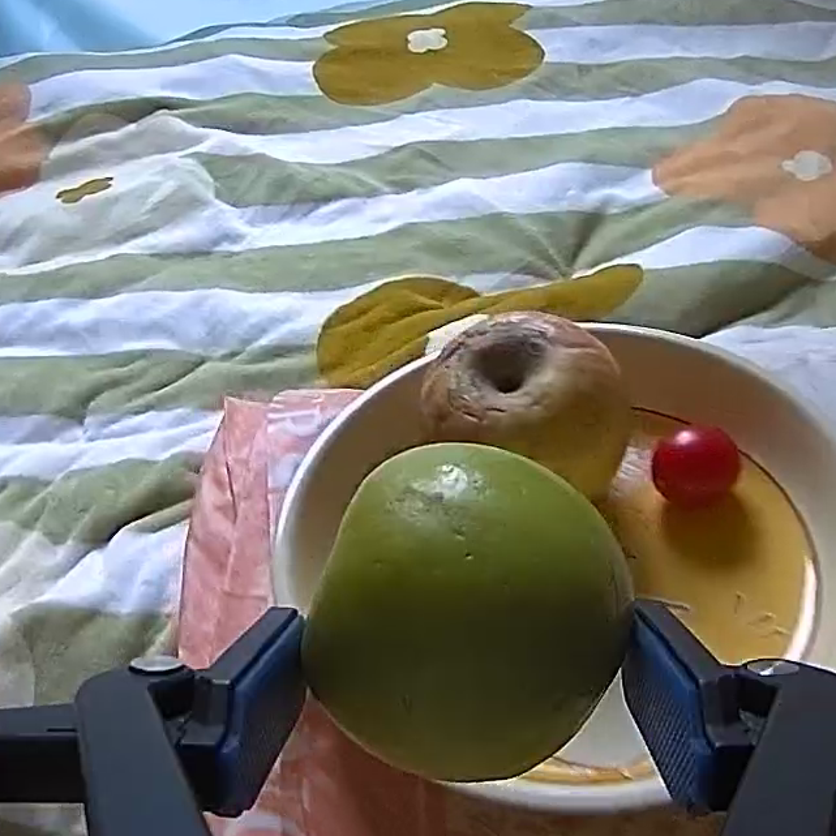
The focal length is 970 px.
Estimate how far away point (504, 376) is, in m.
0.320
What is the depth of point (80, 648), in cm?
54.0
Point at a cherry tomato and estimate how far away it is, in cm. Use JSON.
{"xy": [693, 463], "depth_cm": 33.2}
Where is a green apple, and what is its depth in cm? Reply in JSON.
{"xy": [468, 621], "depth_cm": 12.4}
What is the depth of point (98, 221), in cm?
89.4
